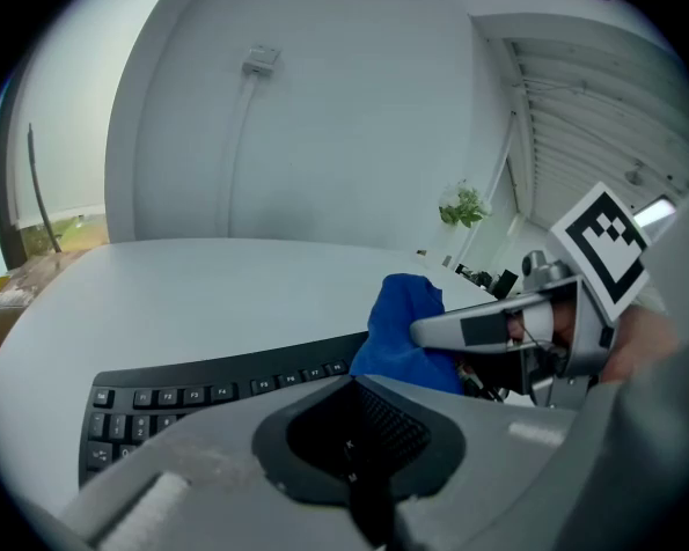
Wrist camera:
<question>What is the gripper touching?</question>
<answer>Nothing clearly visible</answer>
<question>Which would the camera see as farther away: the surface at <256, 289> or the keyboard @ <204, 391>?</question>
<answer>surface at <256, 289></answer>
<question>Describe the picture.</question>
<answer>A wide-angle view over a gripper shows a black keyboard on a white table, with another gripper holding a blue cloth against it and a plain white wall behind.</answer>
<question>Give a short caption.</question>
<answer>Wiping a keyboard with a blue cloth</answer>
